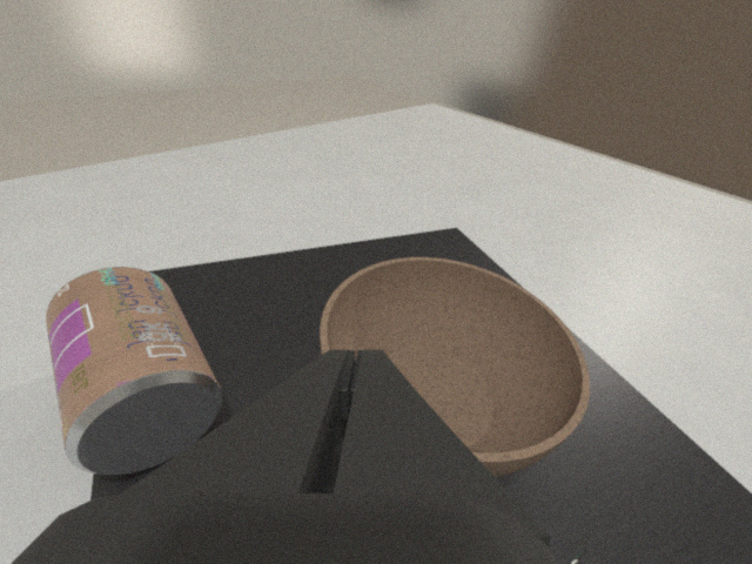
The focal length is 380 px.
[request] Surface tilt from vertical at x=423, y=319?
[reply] ~42 deg
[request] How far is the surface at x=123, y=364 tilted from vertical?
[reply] ~88 deg
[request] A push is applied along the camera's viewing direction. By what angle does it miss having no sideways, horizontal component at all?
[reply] ~52 deg
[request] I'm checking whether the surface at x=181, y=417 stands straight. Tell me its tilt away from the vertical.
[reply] ~0 deg
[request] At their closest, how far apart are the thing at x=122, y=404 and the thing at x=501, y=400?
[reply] ~0.061 m
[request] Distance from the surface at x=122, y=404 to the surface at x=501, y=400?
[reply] ~0.234 m
